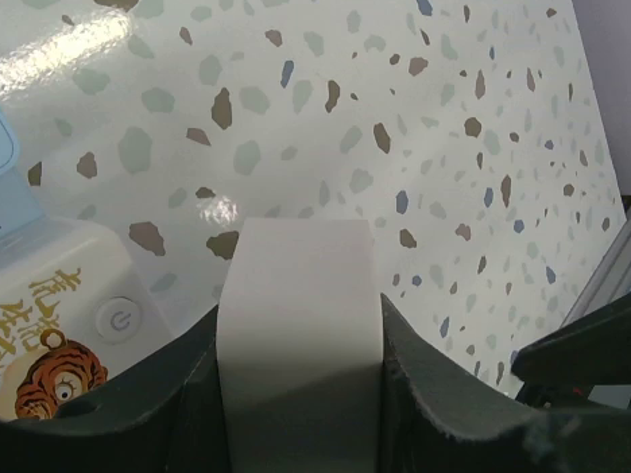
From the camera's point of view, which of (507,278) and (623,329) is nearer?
(623,329)

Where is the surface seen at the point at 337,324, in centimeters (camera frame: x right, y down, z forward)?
(0.4, 1.6, 9.8)

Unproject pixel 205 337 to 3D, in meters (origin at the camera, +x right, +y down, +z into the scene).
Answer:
(-0.022, 0.020, 0.107)

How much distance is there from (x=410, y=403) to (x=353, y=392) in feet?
0.094

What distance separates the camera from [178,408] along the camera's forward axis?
0.252ft

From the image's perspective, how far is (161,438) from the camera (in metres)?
0.069

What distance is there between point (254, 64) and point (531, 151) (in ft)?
0.922

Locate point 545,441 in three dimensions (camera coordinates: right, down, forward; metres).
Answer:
(0.015, 0.013, 0.034)

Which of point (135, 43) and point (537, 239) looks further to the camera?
point (537, 239)

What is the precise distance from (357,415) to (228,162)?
19.1 centimetres

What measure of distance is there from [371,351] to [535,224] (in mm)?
408

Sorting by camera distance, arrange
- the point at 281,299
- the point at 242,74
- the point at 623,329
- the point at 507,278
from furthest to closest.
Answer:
1. the point at 507,278
2. the point at 242,74
3. the point at 623,329
4. the point at 281,299

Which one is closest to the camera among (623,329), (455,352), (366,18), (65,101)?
(623,329)

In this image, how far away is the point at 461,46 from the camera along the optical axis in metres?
0.380

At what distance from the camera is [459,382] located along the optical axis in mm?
83

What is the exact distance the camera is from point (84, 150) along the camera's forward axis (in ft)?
0.750

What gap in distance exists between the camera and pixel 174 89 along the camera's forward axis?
0.823ft

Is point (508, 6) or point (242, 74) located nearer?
point (242, 74)

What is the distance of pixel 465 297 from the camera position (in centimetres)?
40.1

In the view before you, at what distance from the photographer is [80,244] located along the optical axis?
0.494 feet

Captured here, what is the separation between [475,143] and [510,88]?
0.226ft

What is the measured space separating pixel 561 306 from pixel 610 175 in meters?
0.163

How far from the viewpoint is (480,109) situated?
39.9 centimetres
